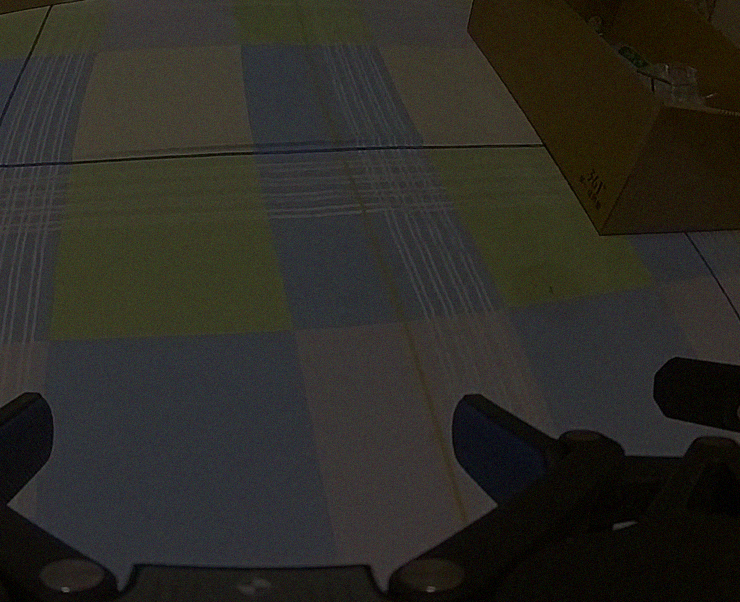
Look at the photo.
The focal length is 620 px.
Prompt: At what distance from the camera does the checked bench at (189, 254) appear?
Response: about 395 millimeters

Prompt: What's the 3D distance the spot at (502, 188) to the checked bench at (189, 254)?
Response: about 261 millimeters

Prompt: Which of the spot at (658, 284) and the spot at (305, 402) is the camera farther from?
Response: the spot at (658, 284)

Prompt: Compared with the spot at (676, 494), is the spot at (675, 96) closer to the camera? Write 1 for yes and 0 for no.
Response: 0

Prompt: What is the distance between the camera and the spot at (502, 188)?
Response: about 500 millimeters

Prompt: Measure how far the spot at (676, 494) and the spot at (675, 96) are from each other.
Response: about 553 millimeters

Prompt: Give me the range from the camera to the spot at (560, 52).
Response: about 494 millimeters

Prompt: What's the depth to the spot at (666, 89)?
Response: about 526 millimeters

